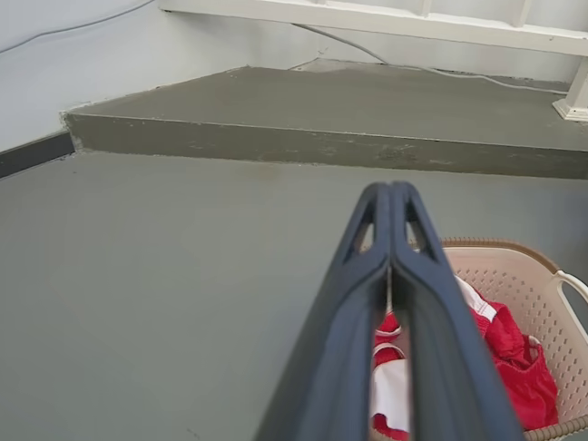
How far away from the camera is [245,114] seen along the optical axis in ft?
2.771

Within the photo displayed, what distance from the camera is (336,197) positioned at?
79.7 cm

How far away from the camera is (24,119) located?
0.781m

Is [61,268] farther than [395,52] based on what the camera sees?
No

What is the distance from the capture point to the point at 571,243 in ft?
2.349

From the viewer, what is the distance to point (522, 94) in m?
0.974

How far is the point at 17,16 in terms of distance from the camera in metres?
0.678

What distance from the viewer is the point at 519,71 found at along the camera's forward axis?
1050 mm

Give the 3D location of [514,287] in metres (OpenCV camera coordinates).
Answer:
(0.275, 0.086, 0.535)

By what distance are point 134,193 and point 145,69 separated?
0.246 m

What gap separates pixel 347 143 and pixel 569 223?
1.435 feet

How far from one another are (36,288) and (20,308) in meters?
0.032

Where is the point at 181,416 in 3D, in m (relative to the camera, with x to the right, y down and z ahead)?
(-0.121, 0.214, 0.539)

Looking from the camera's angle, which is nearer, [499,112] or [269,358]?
[269,358]

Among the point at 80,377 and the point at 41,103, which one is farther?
the point at 41,103

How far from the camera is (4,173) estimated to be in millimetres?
807

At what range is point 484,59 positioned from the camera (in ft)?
3.408

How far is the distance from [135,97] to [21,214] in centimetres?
27.3

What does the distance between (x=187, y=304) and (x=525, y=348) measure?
43.5 centimetres

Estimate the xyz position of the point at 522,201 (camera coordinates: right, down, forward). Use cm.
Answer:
(43.0, -3.3, 79.0)

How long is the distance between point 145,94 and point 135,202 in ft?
0.759
